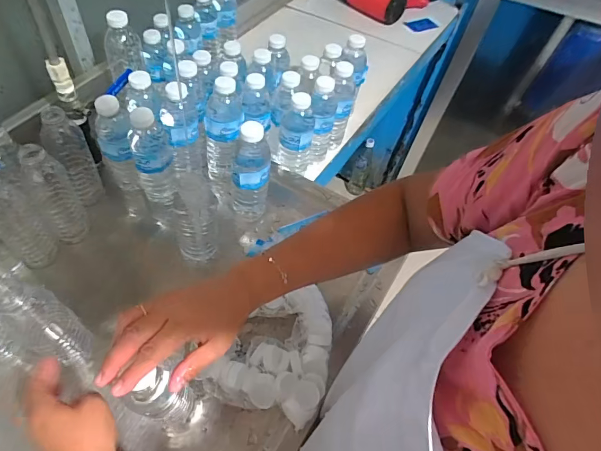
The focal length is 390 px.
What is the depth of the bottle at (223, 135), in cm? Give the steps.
Opposite edges: (231, 77), (211, 180)
Real span ≈ 17.3 cm
Span in pixels = √((231 - 211)² + (180 - 77)²) = 105 px
Depth = focal length × real span / span in pixels = 390 × 17.3 / 105 = 64.3 cm
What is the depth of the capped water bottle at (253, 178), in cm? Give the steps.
Opposite edges: (256, 120), (246, 221)
Real span ≈ 15.1 cm
Span in pixels = √((256 - 246)² + (221 - 120)²) = 101 px
Depth = focal length × real span / span in pixels = 390 × 15.1 / 101 = 58.3 cm
